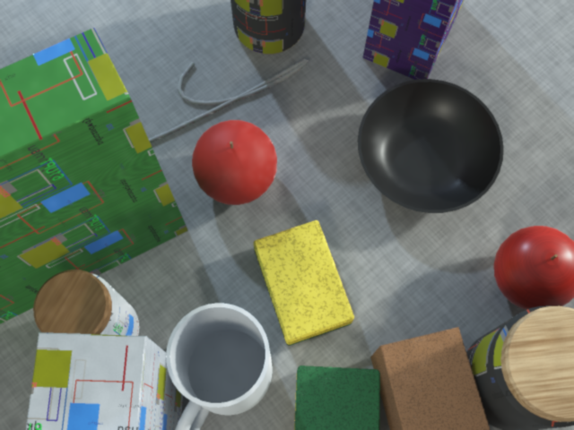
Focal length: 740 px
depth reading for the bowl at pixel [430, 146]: 72.5 centimeters
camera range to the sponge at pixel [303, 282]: 66.0 centimeters
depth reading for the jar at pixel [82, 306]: 56.1 centimeters
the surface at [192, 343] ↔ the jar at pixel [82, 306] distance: 11.5 centimeters
